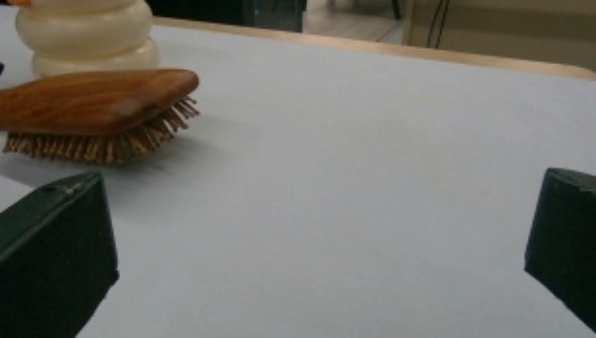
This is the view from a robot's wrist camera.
**Give the depth of point (487, 128) relative to the camera.**
roughly 11.3 inches

**Point (230, 76) is how far from the camera?**
roughly 15.0 inches

**Is the camera closer to point (438, 279) than to point (512, 196)? Answer yes or no.**
yes

**Estimate how far from the lens point (382, 8) is.**
roughly 140.4 inches

**Tell me how far into the scene point (26, 143) sits, measured from the camera.**
roughly 9.7 inches

